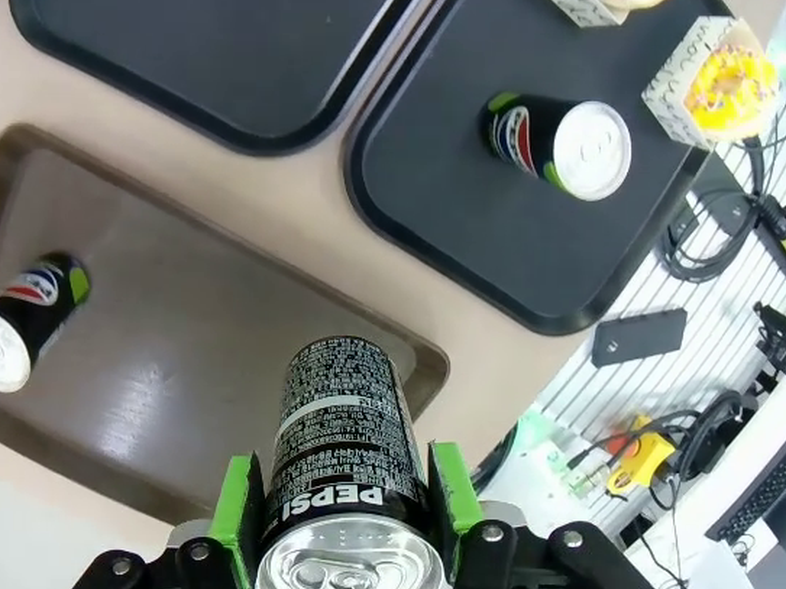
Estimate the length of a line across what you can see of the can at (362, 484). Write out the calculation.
Real span ≈ 4.1 cm
Endpoints: (271, 484), (424, 484)
Span in the image = 424 − 271 = 153 px
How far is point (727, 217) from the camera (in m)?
0.53
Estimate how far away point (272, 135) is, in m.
0.34
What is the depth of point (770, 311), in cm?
50.0
